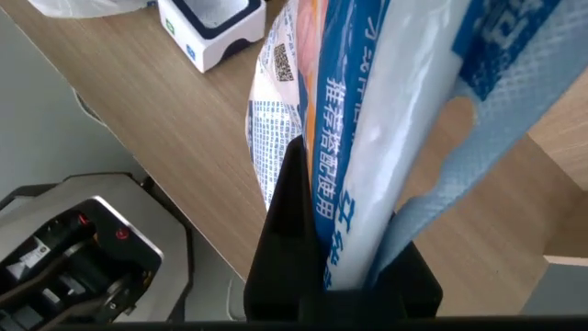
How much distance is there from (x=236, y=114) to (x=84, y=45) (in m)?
0.210

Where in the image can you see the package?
(367, 119)

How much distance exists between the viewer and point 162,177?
0.360 m

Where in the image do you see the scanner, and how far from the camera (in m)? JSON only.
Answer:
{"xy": [211, 28], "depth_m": 0.362}

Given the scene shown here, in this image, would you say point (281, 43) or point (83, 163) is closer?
point (281, 43)

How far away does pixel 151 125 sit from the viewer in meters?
0.372

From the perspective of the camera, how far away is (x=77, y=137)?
3.203 ft

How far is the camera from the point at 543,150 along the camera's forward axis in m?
0.437

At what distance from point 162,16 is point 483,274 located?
0.560m

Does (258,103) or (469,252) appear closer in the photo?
(258,103)

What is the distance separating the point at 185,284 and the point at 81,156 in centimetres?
53.9

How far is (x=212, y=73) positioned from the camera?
407 mm

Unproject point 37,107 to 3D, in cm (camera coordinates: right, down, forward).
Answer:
(-83.6, -18.7, 97.5)

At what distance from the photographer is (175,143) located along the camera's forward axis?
1.224 ft

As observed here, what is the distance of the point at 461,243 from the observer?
424 mm

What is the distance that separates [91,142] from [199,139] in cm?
81.1

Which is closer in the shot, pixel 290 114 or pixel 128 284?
pixel 290 114

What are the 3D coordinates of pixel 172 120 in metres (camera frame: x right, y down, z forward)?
(-0.152, -0.055, 0.379)

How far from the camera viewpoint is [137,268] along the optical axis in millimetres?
837
